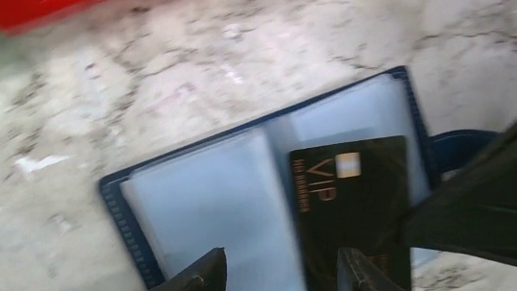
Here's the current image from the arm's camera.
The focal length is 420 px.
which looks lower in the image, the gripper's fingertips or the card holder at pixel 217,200 The gripper's fingertips.
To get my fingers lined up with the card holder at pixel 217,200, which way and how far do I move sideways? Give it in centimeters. Left by 3.1 cm.
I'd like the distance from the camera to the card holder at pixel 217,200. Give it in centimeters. 18.9 cm.
